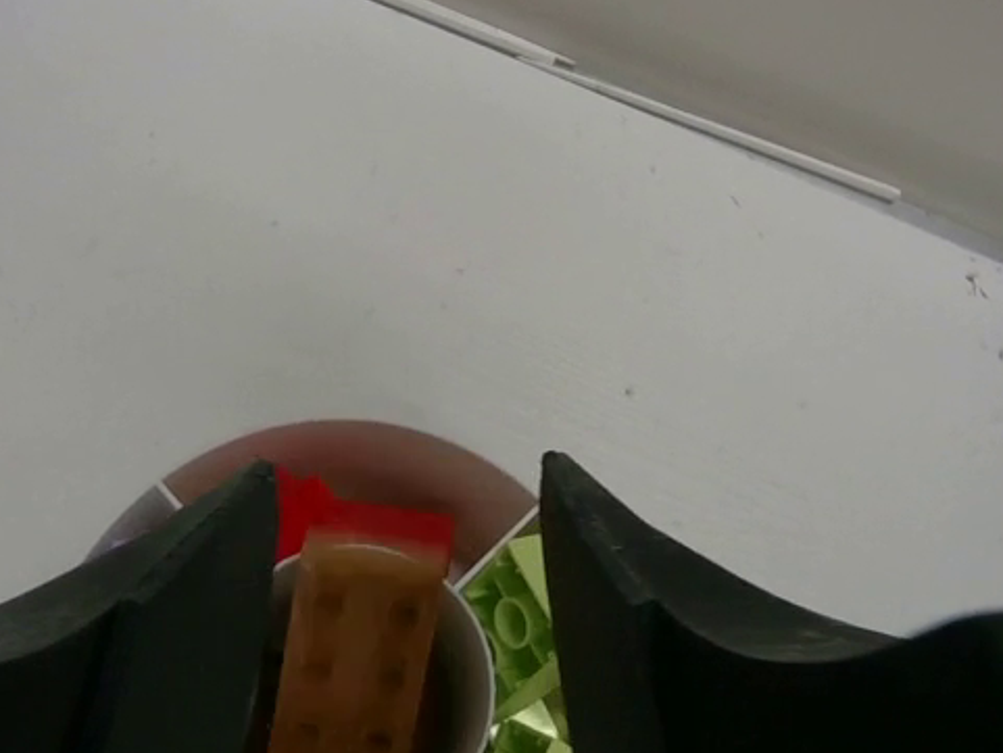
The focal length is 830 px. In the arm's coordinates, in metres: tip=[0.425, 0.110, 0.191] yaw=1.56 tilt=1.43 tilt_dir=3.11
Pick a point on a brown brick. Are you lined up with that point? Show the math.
Brown brick: pixel (351, 687)
Where the gripper would land if lowered straight down: (385, 553)
Gap right in the image: about -0.006 m
Gap up in the image: about -0.027 m
Image right, in the arm's axes = (cos(yaw), sin(yaw)) = (cos(1.56), sin(1.56)) = (0.011, 1.000)
Image up, in the arm's axes = (-sin(yaw), cos(yaw)) = (-1.000, 0.011)
Move = gap right * image right + gap up * image up = -0.006 * (0.011, 1.000) + (-0.027) * (-1.000, 0.011) = (0.027, -0.006) m
Target = tip + move = (0.425, 0.110) + (0.027, -0.006) = (0.452, 0.104) m
Length of the move = sqrt(0.027^2 + (-0.006)^2) = 0.028 m
Lined up (within 0.02 m)? 0.028 >= 0.02, so no
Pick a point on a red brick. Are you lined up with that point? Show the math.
Red brick: pixel (343, 512)
Where the gripper would land if lowered straight down: (385, 553)
Gap right in the image: about -0.008 m
Gap up in the image: about 0.024 m
Image right, in the arm's axes = (cos(yaw), sin(yaw)) = (cos(1.56), sin(1.56)) = (0.011, 1.000)
Image up, in the arm's axes = (-sin(yaw), cos(yaw)) = (-1.000, 0.011)
Move = gap right * image right + gap up * image up = -0.008 * (0.011, 1.000) + 0.024 * (-1.000, 0.011) = (-0.024, -0.008) m
Target = tip + move = (0.425, 0.110) + (-0.024, -0.008) = (0.401, 0.102) m
Length of the move = sqrt((-0.024)^2 + (-0.008)^2) = 0.025 m
Lined up (within 0.02 m)? 0.025 >= 0.02, so no
